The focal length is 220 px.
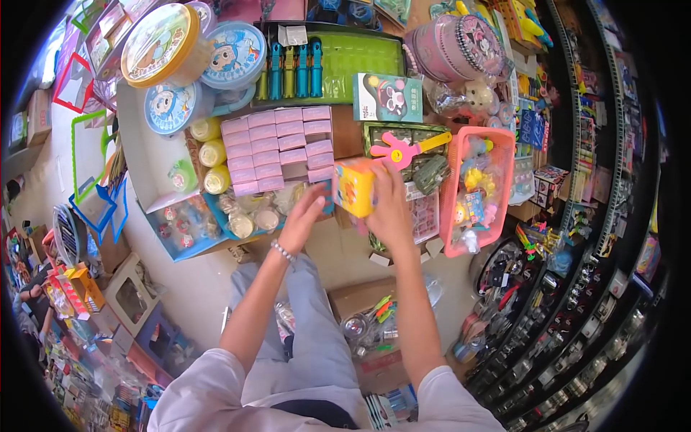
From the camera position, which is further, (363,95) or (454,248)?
(454,248)

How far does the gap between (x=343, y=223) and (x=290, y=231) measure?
50.4 cm

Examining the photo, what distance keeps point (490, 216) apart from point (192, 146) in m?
0.953

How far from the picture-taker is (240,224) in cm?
75.7

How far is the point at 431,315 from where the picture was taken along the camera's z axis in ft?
1.234

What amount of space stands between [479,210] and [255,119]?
0.736m

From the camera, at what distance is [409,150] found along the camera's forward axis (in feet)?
1.818

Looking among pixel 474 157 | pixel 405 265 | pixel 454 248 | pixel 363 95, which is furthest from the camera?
pixel 454 248

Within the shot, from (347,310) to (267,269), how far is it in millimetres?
938

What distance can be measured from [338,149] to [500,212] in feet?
2.242

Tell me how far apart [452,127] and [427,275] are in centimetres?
106.6

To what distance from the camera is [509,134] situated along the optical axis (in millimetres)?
549

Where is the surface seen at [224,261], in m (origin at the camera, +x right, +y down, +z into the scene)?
(-0.576, 0.250, 1.022)

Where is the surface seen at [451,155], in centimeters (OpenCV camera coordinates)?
(34.9, -17.4, 59.0)

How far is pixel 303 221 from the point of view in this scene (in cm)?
40.8

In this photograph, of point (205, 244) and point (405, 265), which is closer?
point (405, 265)

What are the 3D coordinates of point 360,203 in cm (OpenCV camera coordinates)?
(4.7, -1.8, 42.7)

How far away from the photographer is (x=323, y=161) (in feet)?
1.771

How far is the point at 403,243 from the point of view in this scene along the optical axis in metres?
0.397

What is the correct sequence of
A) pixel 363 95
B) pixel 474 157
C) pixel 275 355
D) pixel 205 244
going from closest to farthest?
pixel 363 95 → pixel 275 355 → pixel 474 157 → pixel 205 244

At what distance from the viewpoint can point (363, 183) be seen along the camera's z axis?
405mm

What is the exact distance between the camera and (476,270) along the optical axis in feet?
5.132

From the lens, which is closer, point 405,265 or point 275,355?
point 405,265
